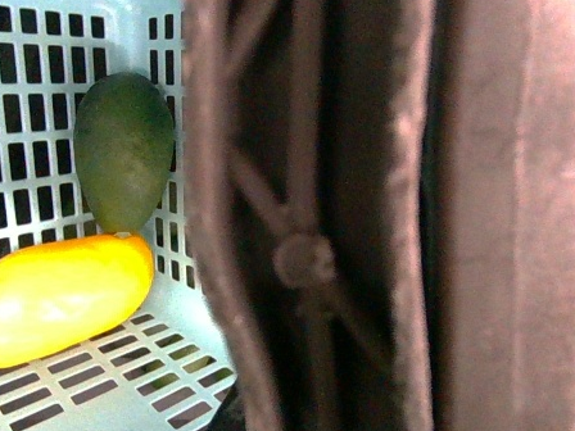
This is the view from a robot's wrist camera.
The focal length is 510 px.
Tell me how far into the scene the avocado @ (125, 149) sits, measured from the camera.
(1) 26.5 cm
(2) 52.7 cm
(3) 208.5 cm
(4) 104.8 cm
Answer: (1)
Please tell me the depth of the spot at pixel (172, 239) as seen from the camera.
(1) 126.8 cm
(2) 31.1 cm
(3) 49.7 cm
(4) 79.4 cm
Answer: (2)
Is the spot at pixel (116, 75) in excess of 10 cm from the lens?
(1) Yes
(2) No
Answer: (1)
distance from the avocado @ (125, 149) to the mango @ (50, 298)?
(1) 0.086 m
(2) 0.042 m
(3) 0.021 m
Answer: (1)
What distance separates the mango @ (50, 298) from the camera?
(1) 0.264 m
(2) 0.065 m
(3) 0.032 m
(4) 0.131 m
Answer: (1)
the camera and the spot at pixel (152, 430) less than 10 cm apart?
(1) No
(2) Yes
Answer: (1)
